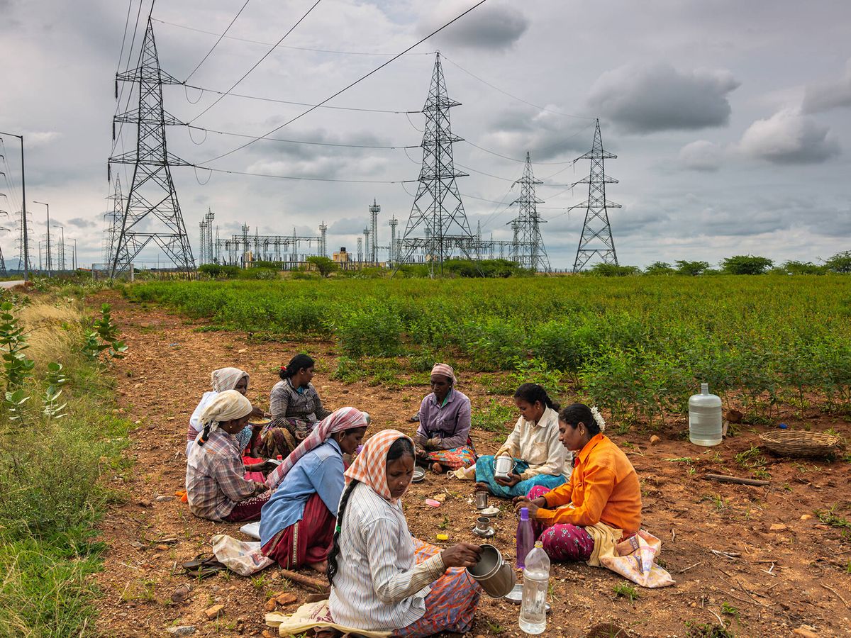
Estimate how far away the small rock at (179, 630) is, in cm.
335.0
